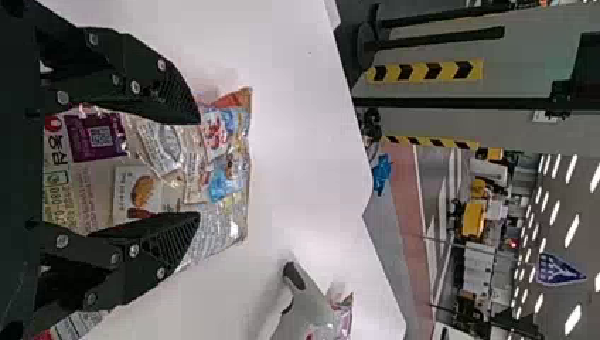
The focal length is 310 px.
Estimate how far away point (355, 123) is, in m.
0.591
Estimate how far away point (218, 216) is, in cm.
28.6
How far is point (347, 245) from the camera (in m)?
0.646
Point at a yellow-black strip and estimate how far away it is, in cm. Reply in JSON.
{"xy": [463, 70], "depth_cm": 197.8}
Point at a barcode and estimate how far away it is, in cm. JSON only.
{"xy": [98, 132], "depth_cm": 19.7}
